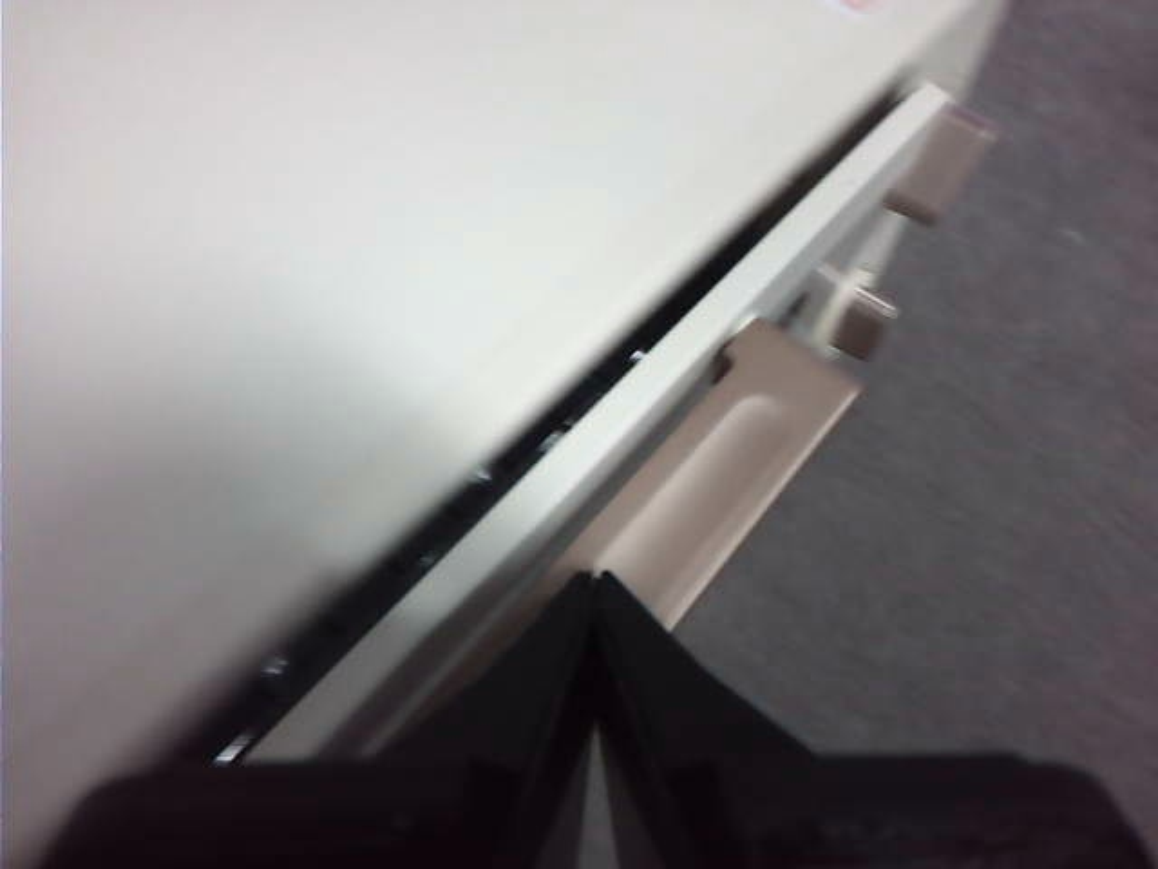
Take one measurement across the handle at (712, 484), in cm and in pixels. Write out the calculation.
Physical span ~ 2.0 cm
Edges: (663, 445), (756, 519)
Span in the image = sqrt((756 - 663)**2 + (519 - 445)**2) = 119 px
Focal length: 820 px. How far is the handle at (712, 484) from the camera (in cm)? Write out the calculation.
Distance = focal length * physical span / span in the image = 820 * 2.0 / 119 = 13.8 cm
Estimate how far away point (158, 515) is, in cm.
13.6
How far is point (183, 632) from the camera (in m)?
0.13
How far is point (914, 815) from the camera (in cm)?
5.2
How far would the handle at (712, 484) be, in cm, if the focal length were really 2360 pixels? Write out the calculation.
Distance = focal length * physical span / span in the image = 2360 * 2.0 / 119 = 39.7 cm
